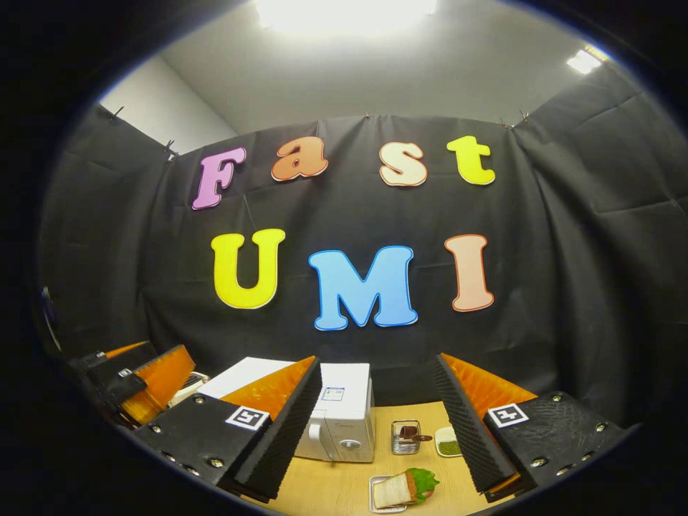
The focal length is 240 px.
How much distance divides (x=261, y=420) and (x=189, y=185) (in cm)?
116.3

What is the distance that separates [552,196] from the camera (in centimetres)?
59.3

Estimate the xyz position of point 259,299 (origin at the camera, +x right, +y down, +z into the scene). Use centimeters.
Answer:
(-29.9, 16.0, 75.8)

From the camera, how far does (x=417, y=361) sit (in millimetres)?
677

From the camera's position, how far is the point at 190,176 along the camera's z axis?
2.850 ft

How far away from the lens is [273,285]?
76.2 centimetres

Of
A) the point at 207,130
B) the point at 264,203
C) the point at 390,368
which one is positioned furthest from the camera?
the point at 207,130

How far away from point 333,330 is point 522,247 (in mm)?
787

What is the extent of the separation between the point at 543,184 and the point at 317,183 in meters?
0.926

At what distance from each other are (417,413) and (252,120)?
2.800 meters

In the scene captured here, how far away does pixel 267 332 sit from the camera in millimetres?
744

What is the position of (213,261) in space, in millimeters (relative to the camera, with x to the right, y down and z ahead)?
(-512, 11, 795)

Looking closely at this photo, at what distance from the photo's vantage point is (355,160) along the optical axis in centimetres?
81.6

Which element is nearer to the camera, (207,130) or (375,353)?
(375,353)

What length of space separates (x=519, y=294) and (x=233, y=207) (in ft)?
3.835

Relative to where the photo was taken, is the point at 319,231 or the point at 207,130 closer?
the point at 319,231

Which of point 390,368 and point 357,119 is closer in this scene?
point 390,368

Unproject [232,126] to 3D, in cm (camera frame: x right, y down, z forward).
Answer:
(-126.3, -158.0, 186.3)

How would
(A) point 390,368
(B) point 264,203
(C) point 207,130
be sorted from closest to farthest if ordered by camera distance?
1. (A) point 390,368
2. (B) point 264,203
3. (C) point 207,130

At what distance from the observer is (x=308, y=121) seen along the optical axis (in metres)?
0.875

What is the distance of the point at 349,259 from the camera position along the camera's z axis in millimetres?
760

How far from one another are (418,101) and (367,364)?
2199 millimetres

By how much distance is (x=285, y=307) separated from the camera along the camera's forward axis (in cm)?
75.3
